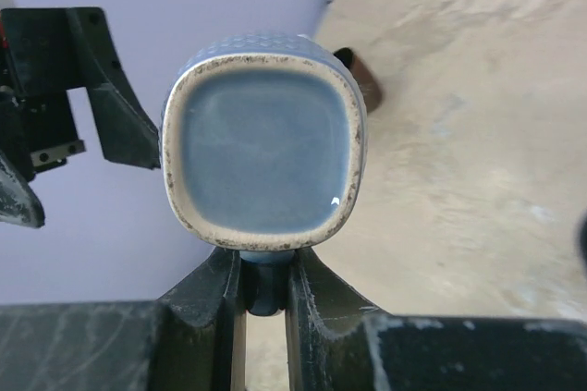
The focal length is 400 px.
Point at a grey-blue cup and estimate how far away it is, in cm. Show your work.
Pixel: (264, 126)
Edges: (161, 141), (365, 141)
Size in the image = 365 − 161 = 204 px
Physical size ≈ 4.2 cm
Depth = focal length × physical size ÷ size in the image = 400 × 4.2 ÷ 204 = 8.2 cm
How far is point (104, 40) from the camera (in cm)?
25.7
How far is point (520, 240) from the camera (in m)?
0.373
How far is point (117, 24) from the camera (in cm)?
64.5
